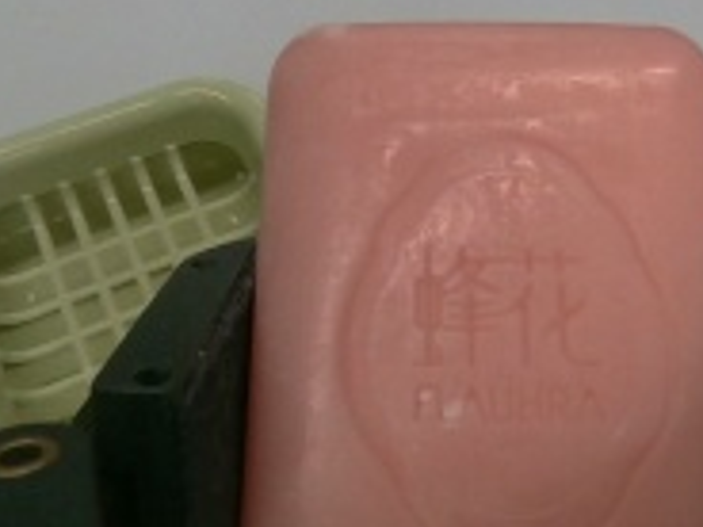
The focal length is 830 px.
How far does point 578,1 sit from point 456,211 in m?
0.210

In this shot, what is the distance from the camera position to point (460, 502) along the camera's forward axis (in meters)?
0.069

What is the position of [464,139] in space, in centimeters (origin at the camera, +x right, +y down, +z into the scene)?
(1.1, -1.2, 7.8)

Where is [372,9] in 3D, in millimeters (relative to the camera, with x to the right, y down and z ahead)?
(7, -79, 257)

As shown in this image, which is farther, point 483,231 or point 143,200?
point 143,200

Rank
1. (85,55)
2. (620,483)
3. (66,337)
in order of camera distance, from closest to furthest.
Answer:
(620,483) → (66,337) → (85,55)

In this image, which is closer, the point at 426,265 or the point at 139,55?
the point at 426,265

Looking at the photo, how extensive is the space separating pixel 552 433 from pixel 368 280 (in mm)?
21

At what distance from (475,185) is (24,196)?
0.486ft

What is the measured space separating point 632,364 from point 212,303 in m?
0.039

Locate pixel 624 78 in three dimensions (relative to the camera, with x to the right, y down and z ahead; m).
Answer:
(0.027, -0.018, 0.080)

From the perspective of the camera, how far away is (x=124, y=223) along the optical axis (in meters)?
0.201

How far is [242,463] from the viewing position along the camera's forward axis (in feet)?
0.262

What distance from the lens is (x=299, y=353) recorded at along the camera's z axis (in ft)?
0.247

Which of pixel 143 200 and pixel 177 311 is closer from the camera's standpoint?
pixel 177 311

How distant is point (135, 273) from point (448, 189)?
5.20 inches

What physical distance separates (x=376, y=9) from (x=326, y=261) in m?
0.197

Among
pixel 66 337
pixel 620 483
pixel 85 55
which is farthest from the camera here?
pixel 85 55

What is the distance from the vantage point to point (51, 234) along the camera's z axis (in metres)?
0.199

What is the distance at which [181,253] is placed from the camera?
0.647 feet

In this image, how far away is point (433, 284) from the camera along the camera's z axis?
0.244 feet

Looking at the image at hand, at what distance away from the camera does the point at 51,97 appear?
9.44 inches

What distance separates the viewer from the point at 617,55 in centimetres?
8.1
